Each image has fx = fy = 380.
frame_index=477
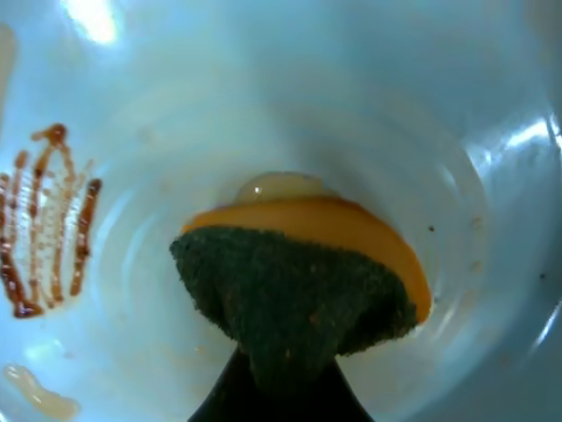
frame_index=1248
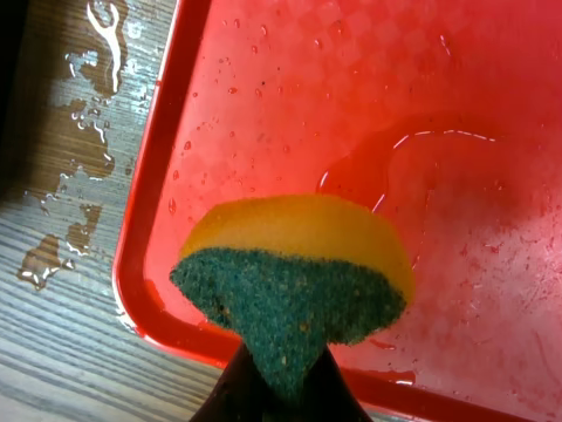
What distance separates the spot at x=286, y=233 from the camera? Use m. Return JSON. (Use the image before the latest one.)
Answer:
{"result_m": 0.085}
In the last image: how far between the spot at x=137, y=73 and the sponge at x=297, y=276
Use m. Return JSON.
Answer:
{"result_m": 0.201}
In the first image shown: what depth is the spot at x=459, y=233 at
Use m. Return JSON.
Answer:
{"result_m": 0.096}
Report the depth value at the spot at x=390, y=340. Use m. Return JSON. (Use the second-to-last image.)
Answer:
{"result_m": 0.105}
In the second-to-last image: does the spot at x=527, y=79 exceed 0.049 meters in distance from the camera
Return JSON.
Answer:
{"result": true}
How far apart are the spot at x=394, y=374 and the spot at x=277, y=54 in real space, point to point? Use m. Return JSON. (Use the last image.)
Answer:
{"result_m": 0.216}
